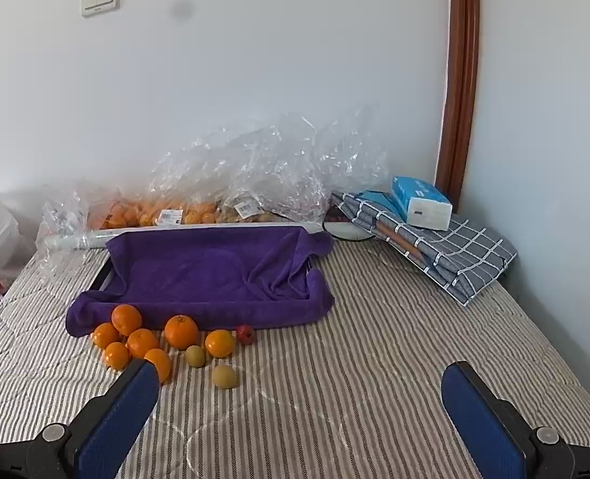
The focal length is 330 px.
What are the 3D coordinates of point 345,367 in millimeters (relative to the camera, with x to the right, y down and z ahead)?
(59, 147, 363)

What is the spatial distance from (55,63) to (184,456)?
0.795 m

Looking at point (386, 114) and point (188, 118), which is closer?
point (188, 118)

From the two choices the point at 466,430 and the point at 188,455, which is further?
the point at 188,455

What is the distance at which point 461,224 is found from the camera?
0.627 m

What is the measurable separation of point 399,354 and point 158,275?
381 millimetres

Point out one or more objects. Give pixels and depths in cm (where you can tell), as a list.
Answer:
- blue tissue pack (422, 202): 57.8 cm
- purple towel (207, 277): 49.9 cm
- bench (348, 440): 27.6 cm
- checked cloth (457, 250)

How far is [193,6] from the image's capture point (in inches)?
21.34

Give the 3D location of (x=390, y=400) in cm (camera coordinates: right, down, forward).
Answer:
(10.2, 17.0, 31.6)

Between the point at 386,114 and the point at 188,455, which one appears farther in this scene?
the point at 386,114

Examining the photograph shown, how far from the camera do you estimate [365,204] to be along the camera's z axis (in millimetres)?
578

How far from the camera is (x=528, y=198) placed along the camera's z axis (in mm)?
524

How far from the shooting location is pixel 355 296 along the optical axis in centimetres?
47.7

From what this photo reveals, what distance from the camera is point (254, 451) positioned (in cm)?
26.4

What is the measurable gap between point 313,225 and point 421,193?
0.212 meters

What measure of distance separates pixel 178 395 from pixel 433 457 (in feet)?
0.892

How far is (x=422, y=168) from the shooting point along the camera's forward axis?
779 millimetres

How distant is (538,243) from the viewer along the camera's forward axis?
1.654 feet
